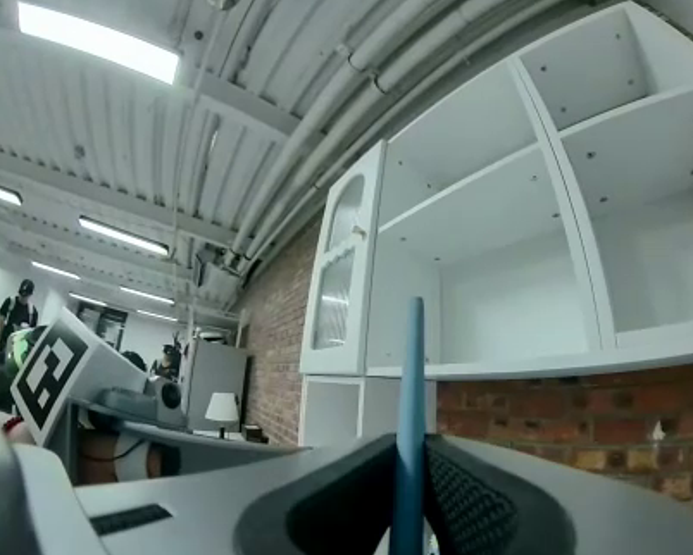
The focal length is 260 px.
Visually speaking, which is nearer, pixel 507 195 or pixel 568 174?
pixel 568 174

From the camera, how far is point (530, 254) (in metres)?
0.484

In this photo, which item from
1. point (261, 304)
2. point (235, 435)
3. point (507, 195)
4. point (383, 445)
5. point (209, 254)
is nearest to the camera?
point (383, 445)

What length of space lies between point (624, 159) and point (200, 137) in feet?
8.183

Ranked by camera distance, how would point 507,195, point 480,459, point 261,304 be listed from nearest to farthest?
point 480,459 < point 507,195 < point 261,304

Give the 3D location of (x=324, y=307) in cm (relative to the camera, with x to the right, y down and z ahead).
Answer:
(-5.8, 7.8, 69.7)

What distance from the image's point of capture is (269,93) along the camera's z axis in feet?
5.290

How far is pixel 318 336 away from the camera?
684 mm

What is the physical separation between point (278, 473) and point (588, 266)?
0.321 meters

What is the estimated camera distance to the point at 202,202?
2.766 meters

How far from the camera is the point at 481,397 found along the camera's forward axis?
1.766ft

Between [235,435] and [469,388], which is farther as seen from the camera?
[235,435]

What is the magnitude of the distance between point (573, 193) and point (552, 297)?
0.264 m

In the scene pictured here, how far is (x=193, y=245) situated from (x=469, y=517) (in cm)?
410.4

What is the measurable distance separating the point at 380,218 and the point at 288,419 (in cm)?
138.0

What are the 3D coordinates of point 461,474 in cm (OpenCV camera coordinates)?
(3.5, 6.5, 6.6)

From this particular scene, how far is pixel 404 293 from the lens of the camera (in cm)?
60.2

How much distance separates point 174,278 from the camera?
4.132m

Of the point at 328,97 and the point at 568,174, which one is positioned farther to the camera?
the point at 328,97

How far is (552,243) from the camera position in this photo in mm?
442

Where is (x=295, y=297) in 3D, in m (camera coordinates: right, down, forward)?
(-0.366, 0.138, 1.915)

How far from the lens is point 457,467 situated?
69mm

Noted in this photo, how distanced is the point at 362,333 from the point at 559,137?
1.568 ft
